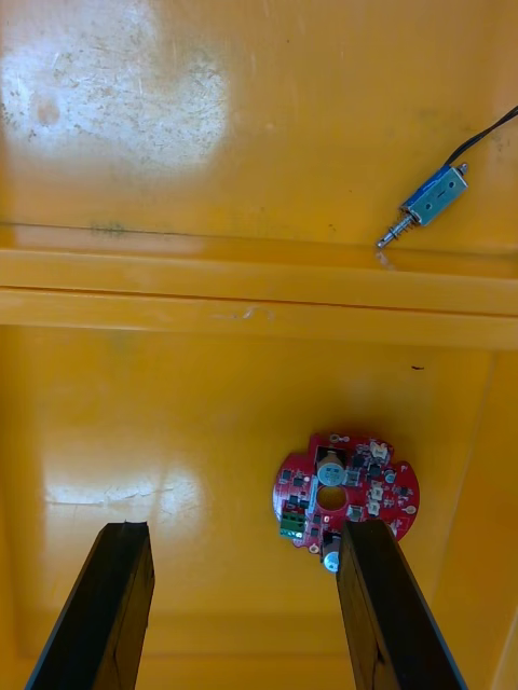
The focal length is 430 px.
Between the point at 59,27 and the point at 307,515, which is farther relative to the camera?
the point at 307,515

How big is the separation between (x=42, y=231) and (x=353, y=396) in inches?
7.84

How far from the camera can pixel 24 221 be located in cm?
22.2

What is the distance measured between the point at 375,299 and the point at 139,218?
129mm

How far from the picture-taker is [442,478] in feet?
0.919

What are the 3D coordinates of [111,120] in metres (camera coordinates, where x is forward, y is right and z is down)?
(0.210, -0.068, -0.107)

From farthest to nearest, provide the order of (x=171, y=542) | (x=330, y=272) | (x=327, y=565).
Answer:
(x=171, y=542), (x=327, y=565), (x=330, y=272)

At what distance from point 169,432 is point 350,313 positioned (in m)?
0.143

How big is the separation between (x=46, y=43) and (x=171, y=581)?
33.1 centimetres

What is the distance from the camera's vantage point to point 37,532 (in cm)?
28.1

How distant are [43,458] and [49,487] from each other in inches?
0.86

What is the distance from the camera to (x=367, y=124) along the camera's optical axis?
0.706ft

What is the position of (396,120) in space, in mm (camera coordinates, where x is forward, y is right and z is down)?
(215, 76, -110)

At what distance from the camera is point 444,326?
180 mm

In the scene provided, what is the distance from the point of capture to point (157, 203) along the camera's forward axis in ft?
0.729

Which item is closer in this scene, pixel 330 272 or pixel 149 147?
pixel 330 272

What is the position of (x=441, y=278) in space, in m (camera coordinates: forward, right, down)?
(0.174, 0.080, -0.023)

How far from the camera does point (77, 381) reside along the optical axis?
0.250m

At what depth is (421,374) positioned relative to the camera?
0.258 m

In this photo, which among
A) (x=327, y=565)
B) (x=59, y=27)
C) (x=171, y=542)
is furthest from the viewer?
(x=171, y=542)

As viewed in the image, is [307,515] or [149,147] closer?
[149,147]

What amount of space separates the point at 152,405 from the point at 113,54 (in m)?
0.186

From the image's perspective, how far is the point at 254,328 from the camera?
0.579 feet
